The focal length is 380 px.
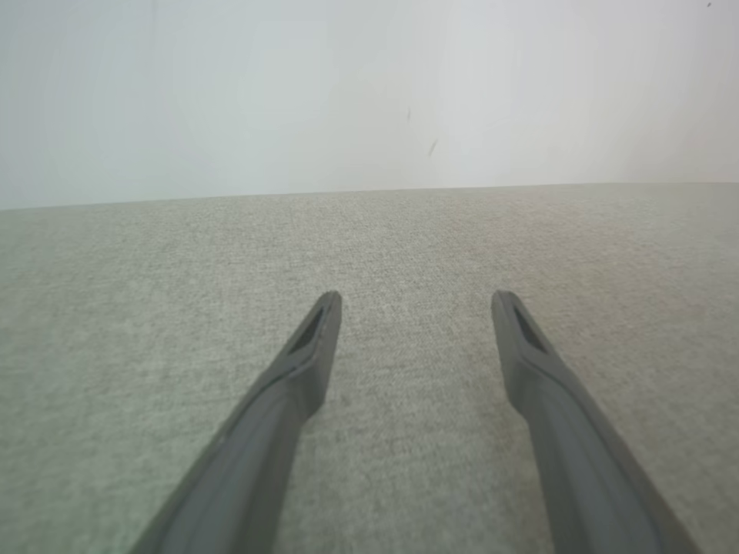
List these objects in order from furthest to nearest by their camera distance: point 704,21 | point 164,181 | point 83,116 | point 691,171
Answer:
point 691,171, point 704,21, point 164,181, point 83,116

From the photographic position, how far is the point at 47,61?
333 millimetres

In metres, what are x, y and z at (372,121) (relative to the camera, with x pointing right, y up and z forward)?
(0.005, 0.178, 0.429)

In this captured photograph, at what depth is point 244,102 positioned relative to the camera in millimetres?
388

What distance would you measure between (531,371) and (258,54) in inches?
15.80

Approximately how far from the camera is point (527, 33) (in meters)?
0.418

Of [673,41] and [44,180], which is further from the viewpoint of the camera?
[673,41]

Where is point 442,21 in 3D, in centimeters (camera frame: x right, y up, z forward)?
(7.8, 27.3, 39.2)

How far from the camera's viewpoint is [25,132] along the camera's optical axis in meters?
0.354

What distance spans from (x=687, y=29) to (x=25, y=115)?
0.786 meters

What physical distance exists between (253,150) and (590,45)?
0.436 m

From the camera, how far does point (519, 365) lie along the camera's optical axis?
2.98 inches

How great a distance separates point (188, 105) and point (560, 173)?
1.601 ft

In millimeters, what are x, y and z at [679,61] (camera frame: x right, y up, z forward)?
(454, 320, 486)

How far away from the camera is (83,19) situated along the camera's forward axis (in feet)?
1.066

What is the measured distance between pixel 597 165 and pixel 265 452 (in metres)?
0.645

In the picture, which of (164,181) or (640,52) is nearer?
(164,181)

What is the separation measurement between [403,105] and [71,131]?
0.326 metres

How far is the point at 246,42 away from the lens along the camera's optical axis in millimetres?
362

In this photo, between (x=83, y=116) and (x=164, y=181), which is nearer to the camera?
(x=83, y=116)

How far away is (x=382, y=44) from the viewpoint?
0.390 metres

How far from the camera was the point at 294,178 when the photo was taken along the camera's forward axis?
1.442 ft

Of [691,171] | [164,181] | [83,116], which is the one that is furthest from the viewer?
[691,171]
